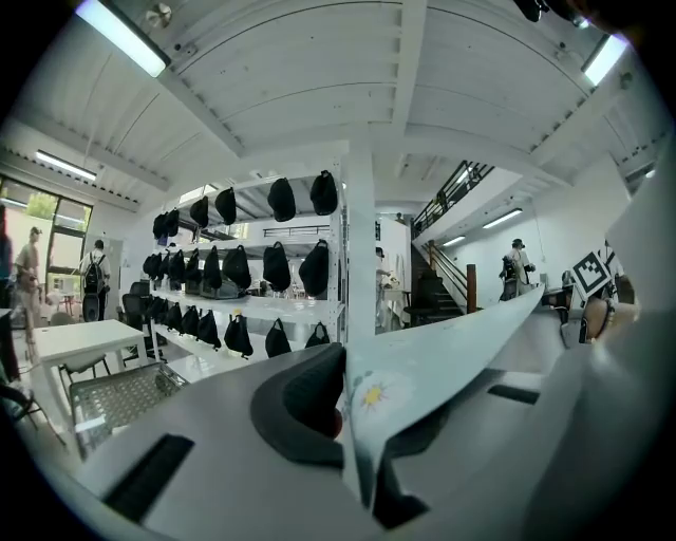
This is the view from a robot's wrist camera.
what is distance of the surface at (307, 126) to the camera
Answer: about 140cm
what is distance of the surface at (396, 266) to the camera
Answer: about 369cm
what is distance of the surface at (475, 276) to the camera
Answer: about 282cm
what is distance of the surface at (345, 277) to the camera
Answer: about 129cm
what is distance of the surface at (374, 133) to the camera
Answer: about 138cm
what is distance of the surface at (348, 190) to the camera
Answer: about 132cm
